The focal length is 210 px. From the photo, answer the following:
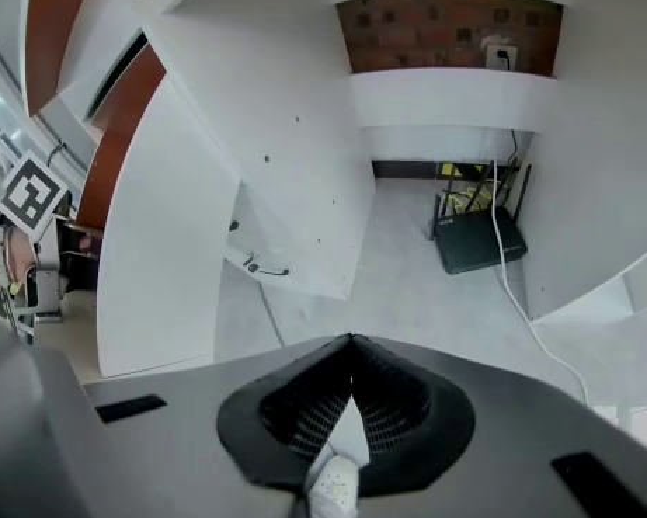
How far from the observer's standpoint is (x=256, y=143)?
0.22m

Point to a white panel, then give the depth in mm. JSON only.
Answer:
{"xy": [285, 188], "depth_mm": 289}

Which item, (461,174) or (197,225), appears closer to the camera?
(197,225)

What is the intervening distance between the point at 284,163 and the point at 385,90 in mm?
358

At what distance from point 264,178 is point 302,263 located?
21.0 centimetres

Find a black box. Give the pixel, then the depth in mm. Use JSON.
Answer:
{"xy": [475, 237], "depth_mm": 509}

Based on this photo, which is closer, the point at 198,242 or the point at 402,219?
the point at 198,242

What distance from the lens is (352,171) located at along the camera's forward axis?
1.692 feet

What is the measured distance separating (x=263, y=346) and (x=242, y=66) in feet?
2.11

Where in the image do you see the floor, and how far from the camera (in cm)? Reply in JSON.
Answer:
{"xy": [397, 308], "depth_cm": 53.2}

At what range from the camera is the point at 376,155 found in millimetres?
681

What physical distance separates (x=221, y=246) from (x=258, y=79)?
19.6cm

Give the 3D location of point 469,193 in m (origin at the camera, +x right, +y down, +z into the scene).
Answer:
(0.506, -0.225, 0.609)

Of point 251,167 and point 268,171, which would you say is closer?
point 251,167

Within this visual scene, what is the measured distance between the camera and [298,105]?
271 millimetres

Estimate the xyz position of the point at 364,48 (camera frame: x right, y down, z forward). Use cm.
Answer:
(9.6, -59.9, 42.9)

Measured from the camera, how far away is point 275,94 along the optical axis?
22.6 cm

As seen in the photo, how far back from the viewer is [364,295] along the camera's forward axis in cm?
57.9

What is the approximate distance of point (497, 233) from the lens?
0.47 meters

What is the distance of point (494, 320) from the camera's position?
428mm
